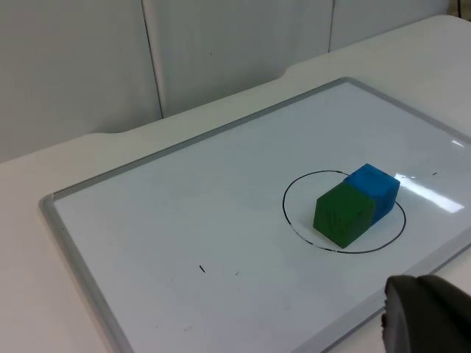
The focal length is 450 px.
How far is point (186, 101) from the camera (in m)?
0.819
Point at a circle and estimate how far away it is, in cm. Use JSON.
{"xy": [339, 173], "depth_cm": 63.1}
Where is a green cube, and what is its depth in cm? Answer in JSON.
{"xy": [344, 209], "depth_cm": 50.2}
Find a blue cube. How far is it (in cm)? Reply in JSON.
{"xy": [369, 179], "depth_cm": 53.8}
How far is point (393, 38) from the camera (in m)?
0.996
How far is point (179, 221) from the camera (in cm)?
56.9
